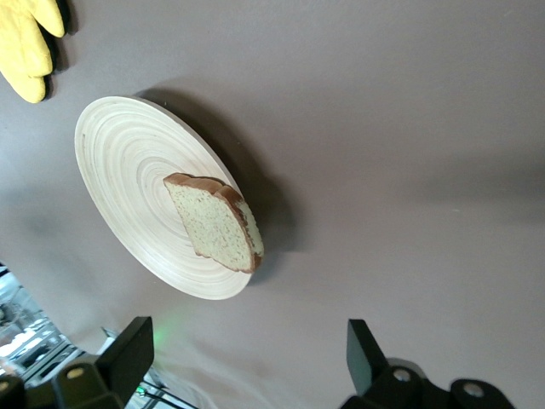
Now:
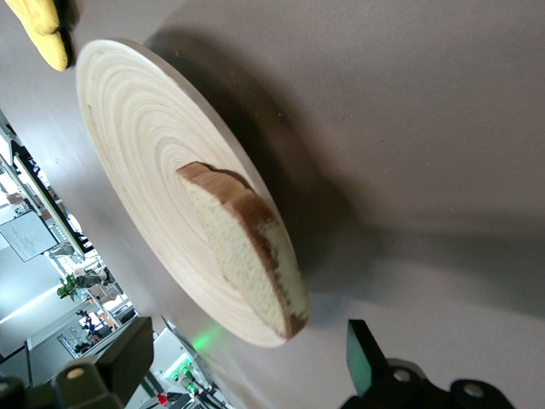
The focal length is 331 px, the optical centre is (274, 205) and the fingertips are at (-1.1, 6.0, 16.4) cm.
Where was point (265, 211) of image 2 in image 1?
[238, 196]
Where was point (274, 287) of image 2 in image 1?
[245, 236]
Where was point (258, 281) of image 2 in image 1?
[233, 238]
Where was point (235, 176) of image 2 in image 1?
[214, 179]
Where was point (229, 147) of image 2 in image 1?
[213, 160]
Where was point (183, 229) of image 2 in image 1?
[155, 225]
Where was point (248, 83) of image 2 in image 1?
[217, 124]
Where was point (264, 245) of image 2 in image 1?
[239, 213]
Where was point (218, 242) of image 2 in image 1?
[198, 224]
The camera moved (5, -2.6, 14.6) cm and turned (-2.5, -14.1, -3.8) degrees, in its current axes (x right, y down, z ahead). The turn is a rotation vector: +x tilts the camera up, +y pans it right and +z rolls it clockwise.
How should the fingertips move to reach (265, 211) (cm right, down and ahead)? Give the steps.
Same point in image 1: (238, 196)
Lens distortion: small
With the camera's turn undone = (238, 196) rotated by (2.5, 14.1, 3.8) degrees = (321, 182)
Shift in x = 321 - 265 = 56 px
Pixels from centre = 321 - 274 = 47 px
Depth = (focal length · move right - pixels from centre · move ahead) / shift = (331 · 5 - 47 · 14.6) / 56 = (1655 - 686.2) / 56 = 968.8 / 56 = 17.3 cm
Right of the camera = (x - centre x) · depth / focal length = (265 - 274) · 17.3 / 331 = -0.5 cm
Down from the camera = (y - centre y) · depth / focal length = (211 - 205) · 17.3 / 331 = 0.3 cm
From the fingertips = (right, down, depth) - fingertips = (-0.5, 0.3, 17.3) - (-1.1, 6.0, 16.4) = (0.6, -5.7, 0.9) cm
Is that point where the fingertips would close? no
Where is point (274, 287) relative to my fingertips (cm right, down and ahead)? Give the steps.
Same point in image 1: (245, 236)
Lens distortion: small
With the camera's turn undone = (245, 236) rotated by (2.5, 14.1, 3.8) degrees = (325, 222)
Shift in y = 222 - 287 = -65 px
Pixels from centre = 222 - 205 = 17 px
Depth = (focal length · move down - pixels from centre · move ahead) / shift = (331 · (-2.6) - 17 · 14.6) / (-65) = (-860.6 - 248.2) / (-65) = -1108.8 / (-65) = 17.1 cm
Right of the camera = (x - centre x) · depth / focal length = (274 - 274) · 17.1 / 331 = 0.0 cm
Down from the camera = (y - centre y) · depth / focal length = (287 - 205) · 17.1 / 331 = 4.2 cm
From the fingertips = (right, down, depth) - fingertips = (0.0, 4.2, 17.1) - (-1.1, 6.0, 16.4) = (1.1, -1.8, 0.7) cm
Is that point where the fingertips would close? maybe
